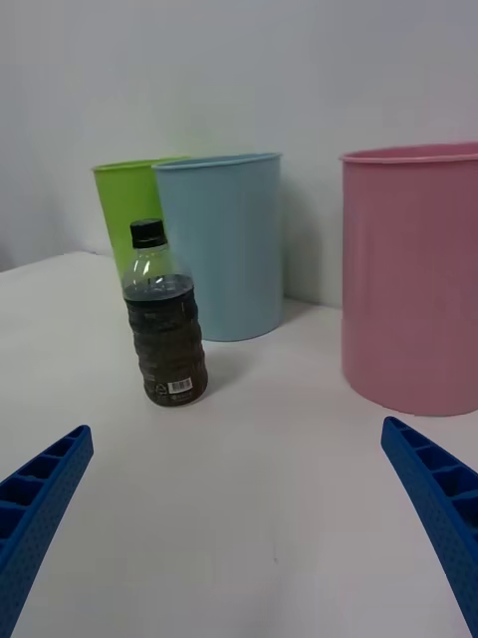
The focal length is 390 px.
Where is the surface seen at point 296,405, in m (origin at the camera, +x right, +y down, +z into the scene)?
(0.060, 0.082, 0.387)

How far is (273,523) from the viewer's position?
0.887 ft

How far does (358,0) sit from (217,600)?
0.557m

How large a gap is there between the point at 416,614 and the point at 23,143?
3.959 feet

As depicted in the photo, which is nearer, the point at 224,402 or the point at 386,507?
the point at 386,507

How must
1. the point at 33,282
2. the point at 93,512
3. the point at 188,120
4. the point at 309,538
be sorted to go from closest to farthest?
1. the point at 309,538
2. the point at 93,512
3. the point at 188,120
4. the point at 33,282

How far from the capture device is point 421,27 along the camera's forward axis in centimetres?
38.5

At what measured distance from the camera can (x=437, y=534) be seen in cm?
10.0

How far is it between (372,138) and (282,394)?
31.7 centimetres

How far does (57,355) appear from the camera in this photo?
527 mm

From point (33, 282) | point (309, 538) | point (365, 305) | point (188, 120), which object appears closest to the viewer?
point (309, 538)

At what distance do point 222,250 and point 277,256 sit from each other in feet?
0.278

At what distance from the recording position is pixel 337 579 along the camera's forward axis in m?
0.232

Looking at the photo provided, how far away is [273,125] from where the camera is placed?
535 millimetres

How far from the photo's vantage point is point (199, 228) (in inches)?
17.87

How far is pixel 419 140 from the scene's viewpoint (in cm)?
42.5

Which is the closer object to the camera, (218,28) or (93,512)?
(93,512)

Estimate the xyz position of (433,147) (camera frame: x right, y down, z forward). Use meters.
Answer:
(0.199, -0.175, 0.388)

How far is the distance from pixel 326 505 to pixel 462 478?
19.0 cm

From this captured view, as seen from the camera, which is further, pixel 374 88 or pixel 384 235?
pixel 374 88

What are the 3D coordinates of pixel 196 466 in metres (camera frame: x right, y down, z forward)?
(-0.032, 0.120, 0.326)

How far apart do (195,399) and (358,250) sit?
21.7cm

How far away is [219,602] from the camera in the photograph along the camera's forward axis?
8.91 inches
